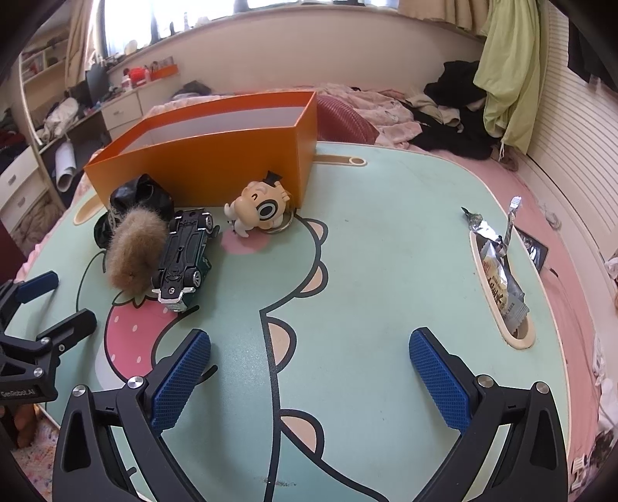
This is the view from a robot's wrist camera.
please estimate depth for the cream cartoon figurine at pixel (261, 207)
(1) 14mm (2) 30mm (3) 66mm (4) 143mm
(4) 143mm
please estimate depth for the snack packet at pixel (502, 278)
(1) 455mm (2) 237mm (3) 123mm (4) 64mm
(3) 123mm
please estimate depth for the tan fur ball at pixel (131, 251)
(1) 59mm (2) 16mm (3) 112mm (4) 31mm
(3) 112mm
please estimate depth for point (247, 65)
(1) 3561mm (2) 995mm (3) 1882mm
(2) 995mm
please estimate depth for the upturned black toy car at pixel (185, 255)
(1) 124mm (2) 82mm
(1) 124mm
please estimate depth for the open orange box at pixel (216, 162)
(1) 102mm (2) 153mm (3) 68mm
(2) 153mm
